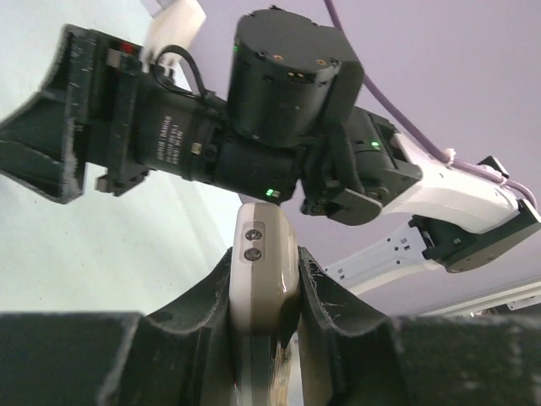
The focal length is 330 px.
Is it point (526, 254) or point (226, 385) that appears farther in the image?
point (526, 254)

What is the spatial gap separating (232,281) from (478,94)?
813mm

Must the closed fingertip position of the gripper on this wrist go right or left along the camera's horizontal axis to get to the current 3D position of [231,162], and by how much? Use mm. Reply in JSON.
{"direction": "left", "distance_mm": 26}

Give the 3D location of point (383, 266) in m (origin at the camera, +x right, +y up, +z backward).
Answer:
(0.152, -0.084, -0.455)

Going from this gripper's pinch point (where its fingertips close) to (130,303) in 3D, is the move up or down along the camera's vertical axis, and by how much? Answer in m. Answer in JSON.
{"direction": "down", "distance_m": 0.092}

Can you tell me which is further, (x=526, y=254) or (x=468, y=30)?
(x=526, y=254)

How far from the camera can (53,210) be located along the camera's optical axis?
32.1cm

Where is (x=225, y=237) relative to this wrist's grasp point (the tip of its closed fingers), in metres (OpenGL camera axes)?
(-0.095, -0.046, -0.514)

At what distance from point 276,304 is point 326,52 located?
5.31 inches

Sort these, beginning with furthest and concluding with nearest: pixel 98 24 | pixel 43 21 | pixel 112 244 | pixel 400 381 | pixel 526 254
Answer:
pixel 526 254 → pixel 98 24 → pixel 43 21 → pixel 112 244 → pixel 400 381

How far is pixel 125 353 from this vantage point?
38 millimetres

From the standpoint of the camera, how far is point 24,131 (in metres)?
0.202

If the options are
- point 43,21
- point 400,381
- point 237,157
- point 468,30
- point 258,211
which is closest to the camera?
point 400,381

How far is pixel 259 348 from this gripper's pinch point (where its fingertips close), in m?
0.062

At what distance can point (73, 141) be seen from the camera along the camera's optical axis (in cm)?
19.7

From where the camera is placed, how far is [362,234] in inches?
32.72

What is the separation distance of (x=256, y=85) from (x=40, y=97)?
0.426 ft

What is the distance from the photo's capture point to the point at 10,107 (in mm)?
319

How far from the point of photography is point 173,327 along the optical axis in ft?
0.211

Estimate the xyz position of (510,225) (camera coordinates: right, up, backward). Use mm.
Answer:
(251, -21, -347)

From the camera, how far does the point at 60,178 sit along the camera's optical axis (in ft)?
0.676

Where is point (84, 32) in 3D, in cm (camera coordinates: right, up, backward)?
(-10.0, 9.2, -17.3)

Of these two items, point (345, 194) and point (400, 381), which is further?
point (345, 194)

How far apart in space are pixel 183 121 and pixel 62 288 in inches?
8.17

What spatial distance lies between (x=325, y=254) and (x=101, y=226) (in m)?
0.601

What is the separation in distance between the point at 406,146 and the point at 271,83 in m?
0.149

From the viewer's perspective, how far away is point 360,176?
22.7 centimetres
